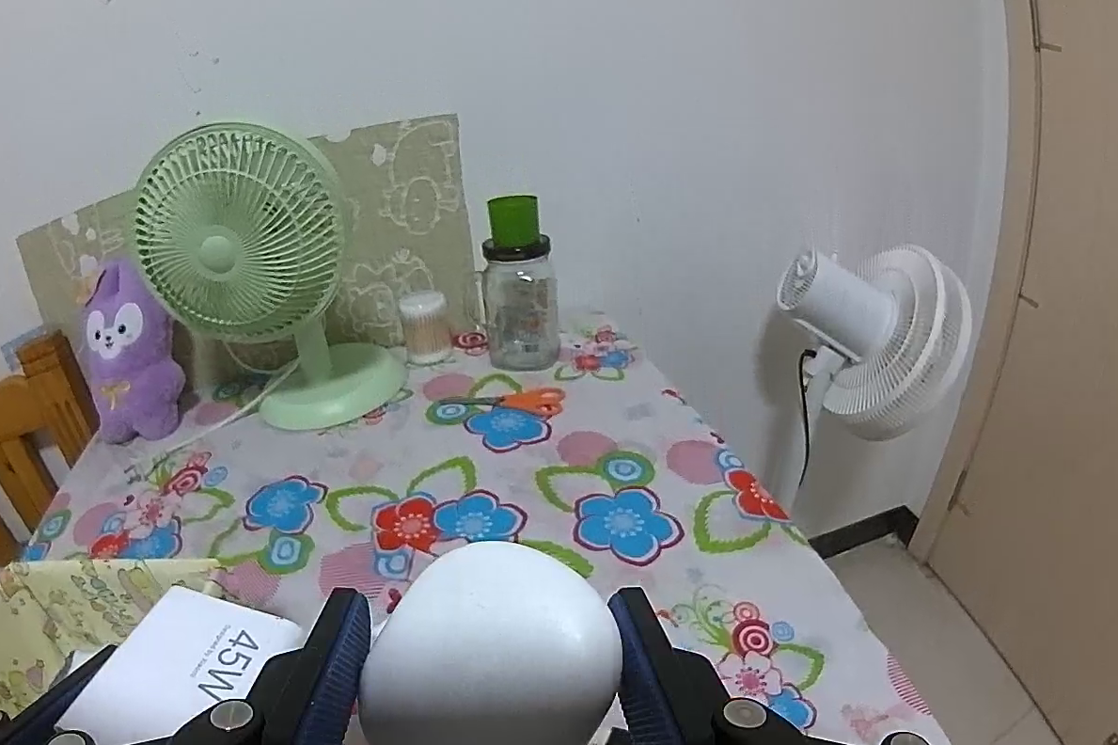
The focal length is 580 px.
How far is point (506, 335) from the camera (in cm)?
60.7
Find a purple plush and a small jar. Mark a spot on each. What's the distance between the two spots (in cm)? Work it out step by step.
Purple plush: at (128, 331), depth ≈ 56.7 cm
Small jar: at (520, 302), depth ≈ 59.1 cm
Gap across the image ≈ 45.0 cm
Depth gap = 59.1 - 56.7 = 2.4 cm
Straight-line distance = √(gap across the image² + depth gap²) = √(45.0² + 2.4²) = 45.1 cm
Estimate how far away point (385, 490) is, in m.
0.488
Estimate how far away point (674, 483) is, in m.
0.451
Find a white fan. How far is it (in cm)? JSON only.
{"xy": [891, 323], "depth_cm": 61.5}
